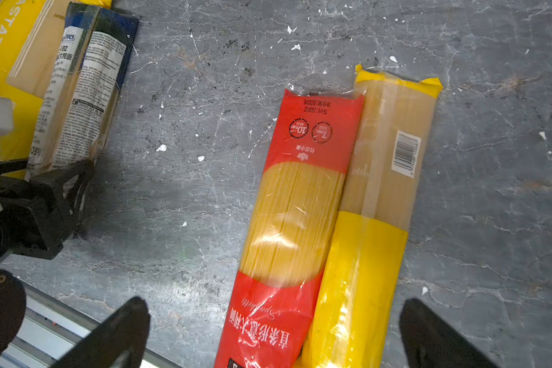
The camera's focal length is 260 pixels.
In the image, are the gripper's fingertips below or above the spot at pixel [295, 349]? above
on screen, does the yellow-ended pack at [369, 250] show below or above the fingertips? above
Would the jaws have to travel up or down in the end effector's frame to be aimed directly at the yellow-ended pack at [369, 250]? down
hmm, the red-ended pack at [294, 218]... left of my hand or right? right
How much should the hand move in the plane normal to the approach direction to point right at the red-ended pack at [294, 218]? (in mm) 13 right, 66 down
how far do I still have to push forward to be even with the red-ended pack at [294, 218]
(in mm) 134
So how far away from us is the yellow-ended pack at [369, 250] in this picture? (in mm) 222
